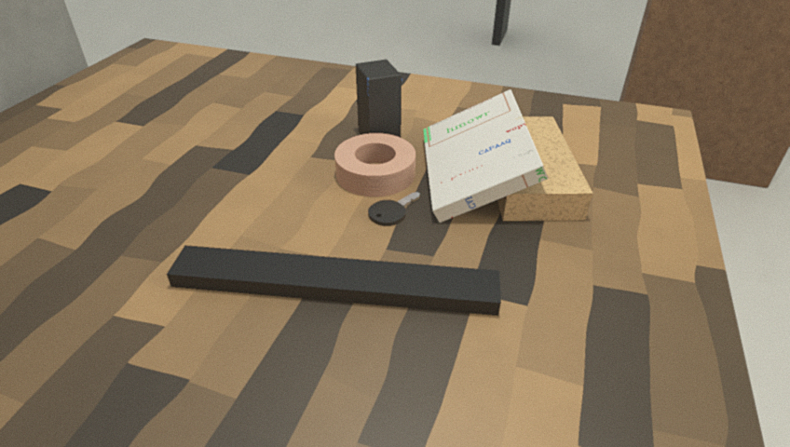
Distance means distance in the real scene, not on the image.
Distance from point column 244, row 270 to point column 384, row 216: 0.10 meters
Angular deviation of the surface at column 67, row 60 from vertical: 0 degrees
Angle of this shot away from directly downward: 51 degrees
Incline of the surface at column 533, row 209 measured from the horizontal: 90 degrees
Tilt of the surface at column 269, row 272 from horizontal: 0 degrees
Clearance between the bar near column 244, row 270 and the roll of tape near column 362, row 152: 0.08 meters
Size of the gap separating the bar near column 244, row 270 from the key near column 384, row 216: 0.05 meters
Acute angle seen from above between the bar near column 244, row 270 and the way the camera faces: 83 degrees
